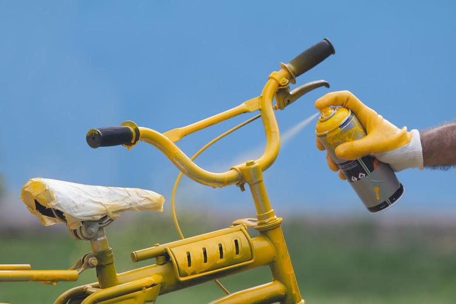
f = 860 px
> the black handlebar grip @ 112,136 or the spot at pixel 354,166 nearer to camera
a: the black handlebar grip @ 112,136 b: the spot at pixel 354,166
a
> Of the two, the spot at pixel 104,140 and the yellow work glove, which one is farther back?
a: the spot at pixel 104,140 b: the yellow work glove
b
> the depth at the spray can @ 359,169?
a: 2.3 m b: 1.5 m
b
